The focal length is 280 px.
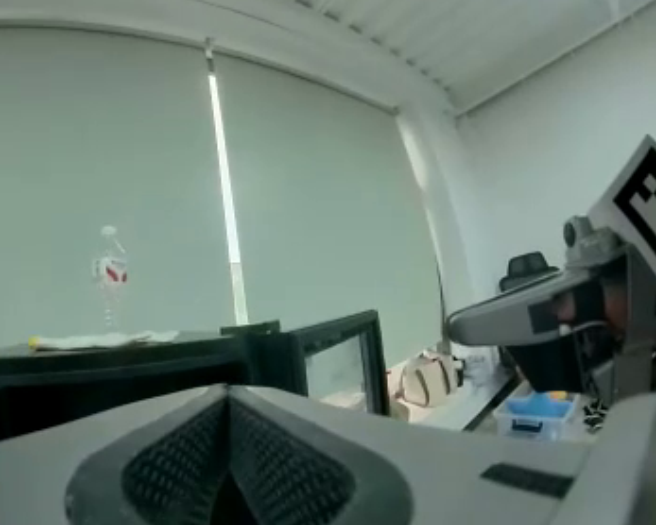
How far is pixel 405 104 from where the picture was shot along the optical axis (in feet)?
8.17

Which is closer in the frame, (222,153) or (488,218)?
(222,153)

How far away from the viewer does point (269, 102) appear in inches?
59.44

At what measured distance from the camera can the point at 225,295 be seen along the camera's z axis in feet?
3.65

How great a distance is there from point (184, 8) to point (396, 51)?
1.84 m

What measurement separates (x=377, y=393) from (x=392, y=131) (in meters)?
2.29

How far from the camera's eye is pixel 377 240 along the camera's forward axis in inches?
73.75

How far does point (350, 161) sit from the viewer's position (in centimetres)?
187.5

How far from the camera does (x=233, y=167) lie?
1.25 meters

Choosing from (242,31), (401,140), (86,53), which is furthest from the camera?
(401,140)

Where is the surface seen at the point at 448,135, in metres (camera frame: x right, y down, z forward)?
(1.250, -1.214, 2.765)

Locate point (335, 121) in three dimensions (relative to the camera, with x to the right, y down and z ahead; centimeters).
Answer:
(9.3, -95.8, 188.3)

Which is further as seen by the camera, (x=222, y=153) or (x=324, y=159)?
(x=324, y=159)

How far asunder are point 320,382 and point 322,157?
146.8 cm

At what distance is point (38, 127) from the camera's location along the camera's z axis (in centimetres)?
66.0

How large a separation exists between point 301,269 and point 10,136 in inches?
56.48

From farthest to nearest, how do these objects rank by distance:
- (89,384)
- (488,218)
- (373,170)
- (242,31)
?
(488,218) > (373,170) > (242,31) > (89,384)

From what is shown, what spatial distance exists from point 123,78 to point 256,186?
0.86 m

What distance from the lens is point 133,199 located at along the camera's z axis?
905 millimetres

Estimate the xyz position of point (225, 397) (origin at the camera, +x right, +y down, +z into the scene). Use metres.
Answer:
(-0.036, 0.052, 0.098)

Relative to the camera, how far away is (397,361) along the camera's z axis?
71.76 inches

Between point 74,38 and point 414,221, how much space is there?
2.49m

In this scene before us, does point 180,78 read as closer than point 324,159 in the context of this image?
Yes
